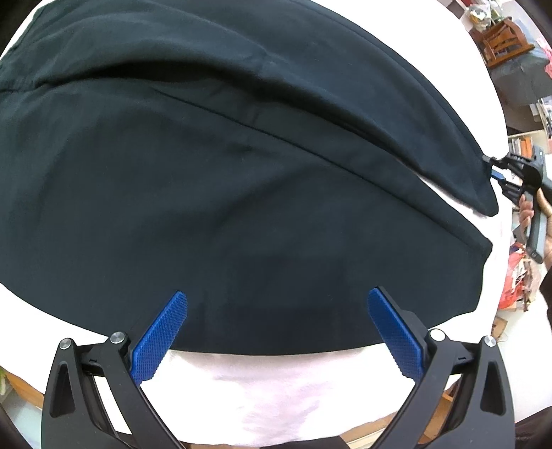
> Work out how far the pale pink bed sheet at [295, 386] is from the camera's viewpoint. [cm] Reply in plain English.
Somewhere near 17.3 centimeters.
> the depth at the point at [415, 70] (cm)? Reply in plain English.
Its depth is about 21.3 centimeters.
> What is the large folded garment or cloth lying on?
A pale, whitish-pink cloth-like surface
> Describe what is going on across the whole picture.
A large piece of dark fabric, partly folded over, is spread on a pale surface, with a gripper's black jaws and blue pads reaching in from the bottom. At the right edge, a hand holds another black device close to the fabric. Around the edges there is a cluttered room with a wooden chair and assorted items.
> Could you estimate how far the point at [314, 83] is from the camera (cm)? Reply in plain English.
About 15.5 centimeters from the camera.
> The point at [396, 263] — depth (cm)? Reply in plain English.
19.5 centimeters.
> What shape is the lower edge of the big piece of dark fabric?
Its lower edge is a broad curve with rounded corners.
